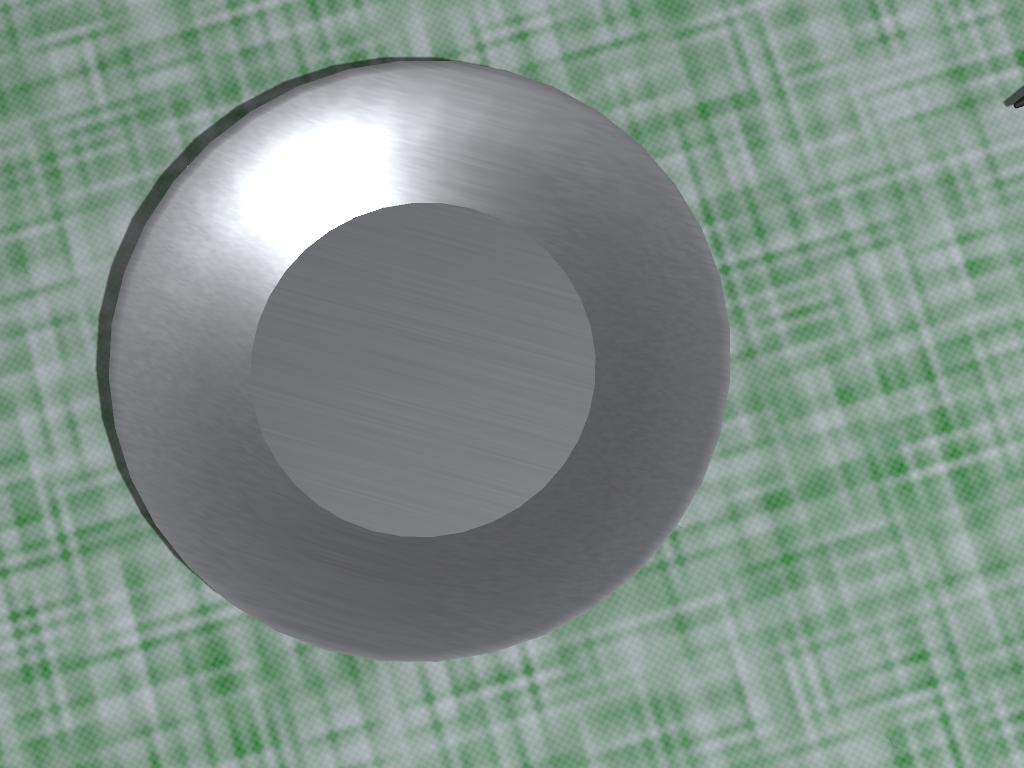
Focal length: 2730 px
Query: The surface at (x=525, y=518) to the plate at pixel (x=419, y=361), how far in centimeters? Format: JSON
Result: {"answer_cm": 5.7}
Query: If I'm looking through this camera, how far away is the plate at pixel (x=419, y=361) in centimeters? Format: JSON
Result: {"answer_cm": 80.1}
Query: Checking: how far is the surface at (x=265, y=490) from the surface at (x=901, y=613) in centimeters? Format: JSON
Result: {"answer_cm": 18.6}
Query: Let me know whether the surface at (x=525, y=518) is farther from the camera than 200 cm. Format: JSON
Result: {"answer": false}
